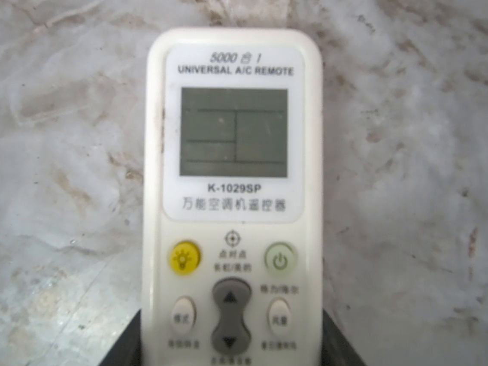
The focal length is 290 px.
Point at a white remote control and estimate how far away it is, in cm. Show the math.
Pixel: (233, 178)
Edges: (143, 223), (322, 224)
Size in pixels = √((322 − 143)² + (224 − 223)²) = 179 px
True size ≈ 4.7 cm
Distance from the camera = focal length × true size ÷ size in pixels = 290 × 4.7 ÷ 179 = 7.6 cm
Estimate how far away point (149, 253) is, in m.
0.075
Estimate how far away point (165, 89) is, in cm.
7.8
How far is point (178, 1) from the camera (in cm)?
10.3
